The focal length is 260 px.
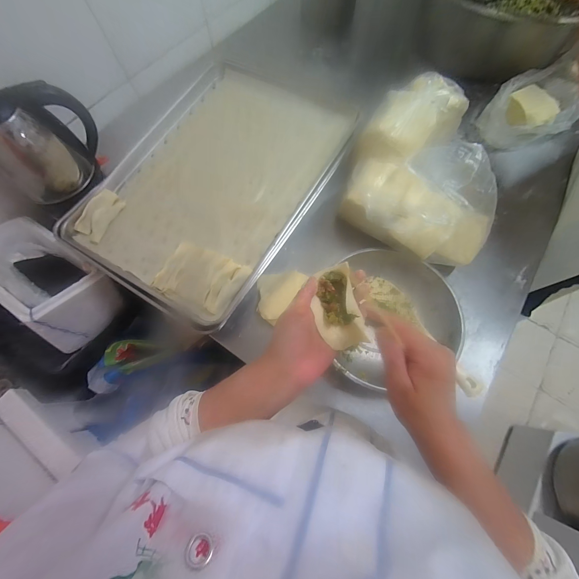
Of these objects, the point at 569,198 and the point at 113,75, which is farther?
the point at 113,75

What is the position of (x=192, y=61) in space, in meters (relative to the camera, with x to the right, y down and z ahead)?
(-0.300, -0.705, 0.806)

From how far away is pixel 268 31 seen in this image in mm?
832

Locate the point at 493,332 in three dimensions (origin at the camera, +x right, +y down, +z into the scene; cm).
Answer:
(38.6, 8.1, 49.1)

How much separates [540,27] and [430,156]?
52.6 cm

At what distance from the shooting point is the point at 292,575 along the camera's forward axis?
14.2 centimetres

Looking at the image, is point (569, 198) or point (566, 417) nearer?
point (569, 198)

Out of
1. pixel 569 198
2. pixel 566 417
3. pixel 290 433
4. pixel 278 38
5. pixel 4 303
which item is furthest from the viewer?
pixel 566 417

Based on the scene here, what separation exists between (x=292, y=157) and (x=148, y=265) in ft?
1.254

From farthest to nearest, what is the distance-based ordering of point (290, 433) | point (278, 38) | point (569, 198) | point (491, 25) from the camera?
point (278, 38) → point (491, 25) → point (569, 198) → point (290, 433)

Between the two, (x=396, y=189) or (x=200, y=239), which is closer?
(x=396, y=189)

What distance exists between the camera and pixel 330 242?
620 millimetres

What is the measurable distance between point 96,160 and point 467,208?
774 mm

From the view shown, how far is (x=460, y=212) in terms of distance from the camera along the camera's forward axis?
0.441 metres

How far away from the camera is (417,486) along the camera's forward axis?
185 millimetres

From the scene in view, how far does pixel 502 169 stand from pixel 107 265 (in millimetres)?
910

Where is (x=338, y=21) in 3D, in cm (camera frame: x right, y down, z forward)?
(15.9, -88.0, 85.0)

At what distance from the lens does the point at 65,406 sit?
2.161 feet

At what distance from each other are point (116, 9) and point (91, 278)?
632mm

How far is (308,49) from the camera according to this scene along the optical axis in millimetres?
810

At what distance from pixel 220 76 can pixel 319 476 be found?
0.866m

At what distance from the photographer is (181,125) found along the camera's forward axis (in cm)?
64.4

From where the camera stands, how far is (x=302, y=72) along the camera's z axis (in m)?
0.740
